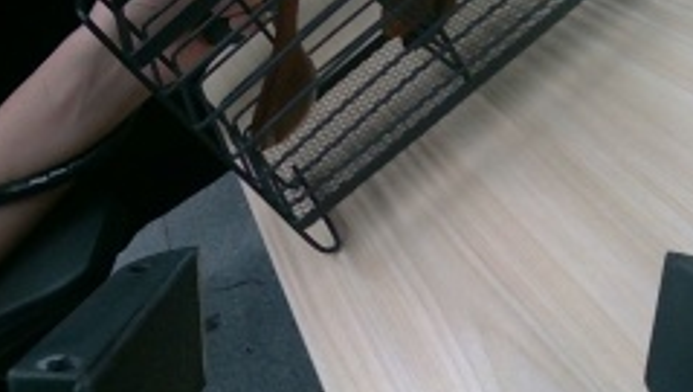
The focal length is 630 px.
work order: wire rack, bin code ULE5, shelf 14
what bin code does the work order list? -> the bin code listed is ULE5.
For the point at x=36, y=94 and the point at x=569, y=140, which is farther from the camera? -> point at x=36, y=94
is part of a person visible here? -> yes, someone's arm is visible on the left.
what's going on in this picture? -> a black wire rack with brown, wooden-looking utensils in it is tilted across the view over a pale wood-grain table, with someone's arm beside it and dark gripper jaws at the edges.
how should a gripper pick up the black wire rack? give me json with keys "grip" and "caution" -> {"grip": "close the jaws gently on a sturdy part of the frame", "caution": "keep it level so the things inside don't slide out, and wait until the person's hand is clear"}
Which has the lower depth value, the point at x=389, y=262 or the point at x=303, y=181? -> point at x=389, y=262
